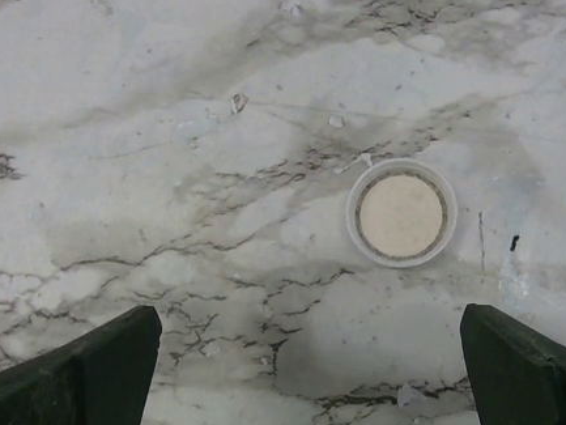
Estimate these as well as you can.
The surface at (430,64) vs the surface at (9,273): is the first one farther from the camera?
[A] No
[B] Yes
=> [A]
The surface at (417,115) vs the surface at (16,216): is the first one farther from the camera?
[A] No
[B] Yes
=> [A]
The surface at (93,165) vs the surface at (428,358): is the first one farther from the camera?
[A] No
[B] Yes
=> [B]
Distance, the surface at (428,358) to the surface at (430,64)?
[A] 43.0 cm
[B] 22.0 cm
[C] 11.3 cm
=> [C]
